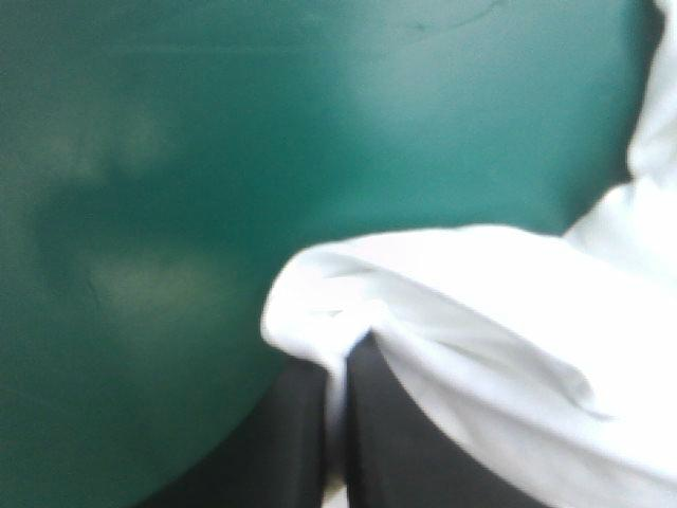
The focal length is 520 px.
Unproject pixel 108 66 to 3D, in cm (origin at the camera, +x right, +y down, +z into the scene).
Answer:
(-3.8, -2.7, 8.9)

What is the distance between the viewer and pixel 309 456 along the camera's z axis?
0.070 meters

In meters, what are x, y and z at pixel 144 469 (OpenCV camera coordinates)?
(-0.046, 0.058, 0.127)

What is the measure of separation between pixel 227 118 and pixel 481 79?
0.046 meters

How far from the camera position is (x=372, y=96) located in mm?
94

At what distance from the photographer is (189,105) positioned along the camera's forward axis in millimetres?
92

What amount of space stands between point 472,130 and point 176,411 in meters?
0.089

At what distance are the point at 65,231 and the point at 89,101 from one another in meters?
0.026

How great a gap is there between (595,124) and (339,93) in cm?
4.9

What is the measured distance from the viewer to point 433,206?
0.104 metres

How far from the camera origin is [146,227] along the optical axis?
10.1 cm

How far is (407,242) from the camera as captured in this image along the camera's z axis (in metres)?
0.107

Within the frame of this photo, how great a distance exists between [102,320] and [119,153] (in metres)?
0.037

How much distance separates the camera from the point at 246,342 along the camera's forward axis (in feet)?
0.374

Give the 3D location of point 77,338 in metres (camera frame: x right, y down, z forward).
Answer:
(-0.054, 0.023, 0.111)

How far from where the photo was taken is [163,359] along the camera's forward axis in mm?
114

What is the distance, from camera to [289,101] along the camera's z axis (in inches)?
3.68

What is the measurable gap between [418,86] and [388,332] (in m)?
0.049
